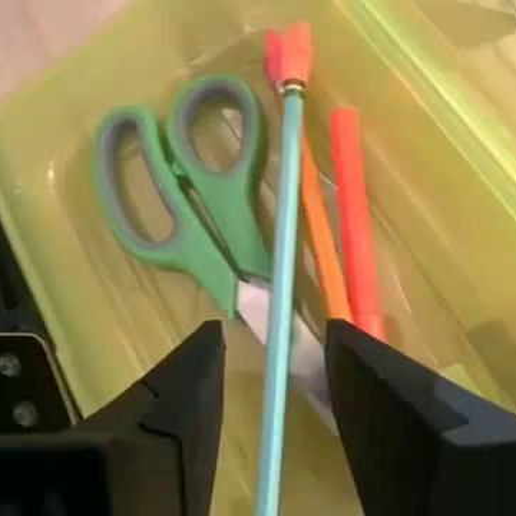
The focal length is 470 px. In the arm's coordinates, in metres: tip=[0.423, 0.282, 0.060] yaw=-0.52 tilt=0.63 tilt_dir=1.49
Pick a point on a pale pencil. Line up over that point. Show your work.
Pale pencil: at (274, 357)
Spot straight below the gripper: (315, 345)
Gap right in the picture ≈ -0.010 m
Gap up in the picture ≈ -0.005 m
Picture right, in the arm's axes = (cos(yaw), sin(yaw)) = (cos(-0.52), sin(-0.52)) = (0.868, -0.497)
Picture up, in the arm's axes = (-sin(yaw), cos(yaw)) = (0.497, 0.868)
Move = gap right × picture right + gap up × picture up = -0.010 × (0.868, -0.497) + (-0.005) × (0.497, 0.868) = (-0.011, 0.001) m
Goal = tip + move = (0.423, 0.282) + (-0.011, 0.001) = (0.412, 0.283) m
Distance to move = √((-0.011)² + 0.001²) = 0.011 m
Lined up before the move (within 0.02 m)? 0.011 < 0.02, so yes
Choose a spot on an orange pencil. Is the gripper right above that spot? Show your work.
Orange pencil: at (321, 265)
Spot straight below the gripper: (315, 345)
Gap right in the picture ≈ 0.004 m
Gap up in the picture ≈ 0.028 m
Picture right, in the arm's axes = (cos(yaw), sin(yaw)) = (cos(-0.52), sin(-0.52)) = (0.868, -0.497)
Picture up, in the arm's axes = (-sin(yaw), cos(yaw)) = (0.497, 0.868)
Move = gap right × picture right + gap up × picture up = 0.004 × (0.868, -0.497) + 0.028 × (0.497, 0.868) = (0.017, 0.022) m
Goal = tip + move = (0.423, 0.282) + (0.017, 0.022) = (0.440, 0.304) m
Distance to move = √(0.017² + 0.022²) = 0.028 m
Lined up (within 0.02 m)? 0.028 ≥ 0.02, so no
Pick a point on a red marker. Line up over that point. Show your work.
Red marker: at (356, 215)
Spot straight below the gripper: (315, 345)
Gap right in the picture ≈ 0.016 m
Gap up in the picture ≈ 0.045 m
Picture right, in the arm's axes = (cos(yaw), sin(yaw)) = (cos(-0.52), sin(-0.52)) = (0.868, -0.497)
Picture up, in the arm's axes = (-sin(yaw), cos(yaw)) = (0.497, 0.868)
Move = gap right × picture right + gap up × picture up = 0.016 × (0.868, -0.497) + 0.045 × (0.497, 0.868) = (0.036, 0.031) m
Goal = tip + move = (0.423, 0.282) + (0.036, 0.031) = (0.459, 0.313) m
Distance to move = √(0.036² + 0.031²) = 0.048 m
Lined up before the move (within 0.02 m)? 0.048 ≥ 0.02, so no
